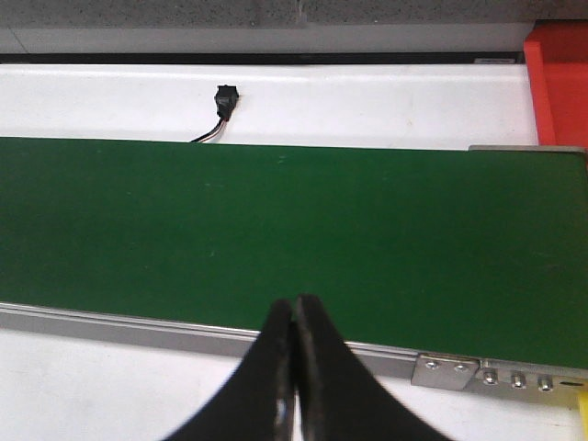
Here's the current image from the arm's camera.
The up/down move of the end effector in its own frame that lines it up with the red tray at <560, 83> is 3.1 centimeters up.
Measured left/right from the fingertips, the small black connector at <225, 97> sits 7.5 centimeters to the left.
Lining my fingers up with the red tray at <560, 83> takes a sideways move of 25.3 centimeters to the right.
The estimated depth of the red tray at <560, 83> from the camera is 43.8 centimeters.
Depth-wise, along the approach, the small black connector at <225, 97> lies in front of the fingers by 39.0 centimeters.
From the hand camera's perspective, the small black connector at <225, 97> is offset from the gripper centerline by 1.4 centimeters up.
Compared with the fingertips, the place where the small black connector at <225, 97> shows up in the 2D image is higher.
